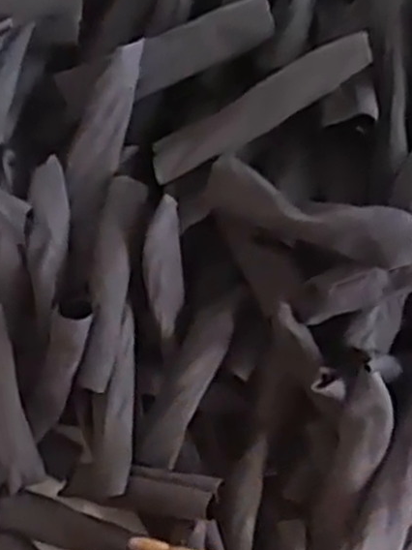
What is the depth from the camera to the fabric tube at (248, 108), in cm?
48.5
